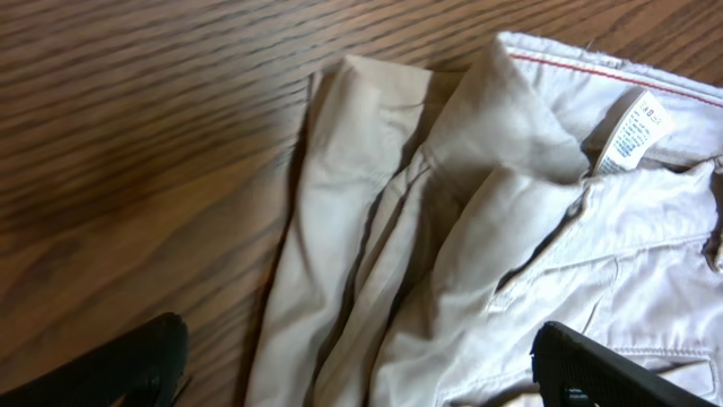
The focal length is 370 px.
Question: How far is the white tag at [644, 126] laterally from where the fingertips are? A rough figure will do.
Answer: 14 cm right

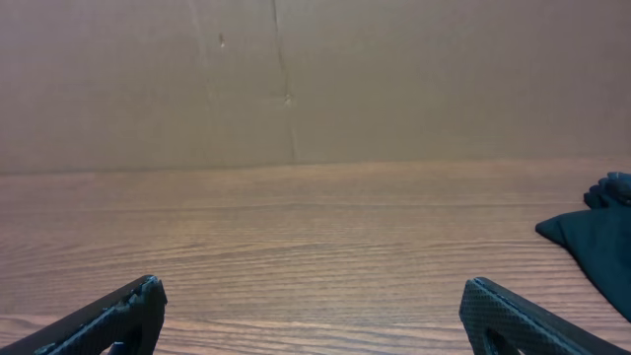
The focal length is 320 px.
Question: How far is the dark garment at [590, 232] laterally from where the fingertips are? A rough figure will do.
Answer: 31 cm right

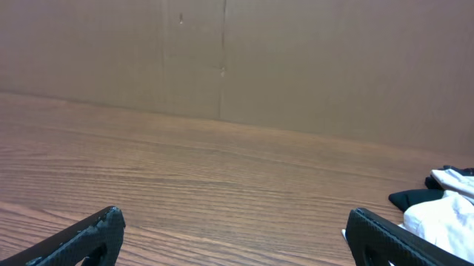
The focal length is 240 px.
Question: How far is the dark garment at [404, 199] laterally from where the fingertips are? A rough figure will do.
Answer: 27 cm right

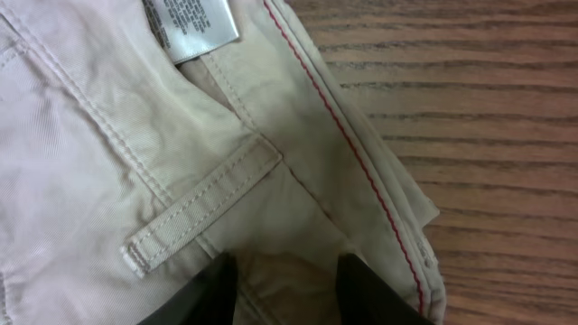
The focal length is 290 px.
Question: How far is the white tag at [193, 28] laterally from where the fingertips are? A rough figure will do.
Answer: 4 cm left

